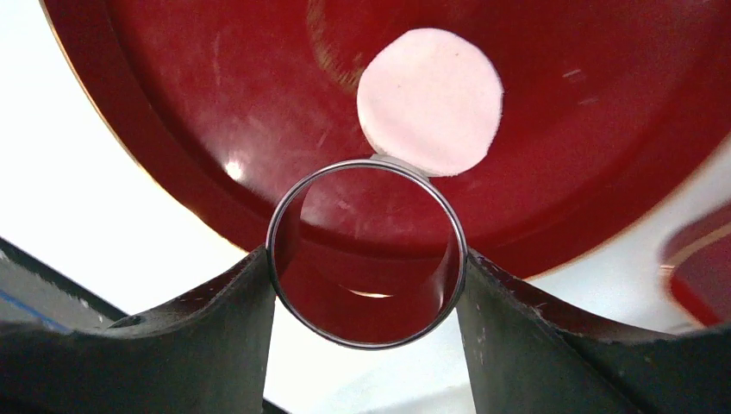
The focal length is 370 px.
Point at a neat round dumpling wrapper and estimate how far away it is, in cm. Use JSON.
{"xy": [430, 86], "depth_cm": 15.8}
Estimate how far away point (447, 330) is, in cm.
27.9
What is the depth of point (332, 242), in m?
0.24
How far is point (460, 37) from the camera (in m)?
0.16
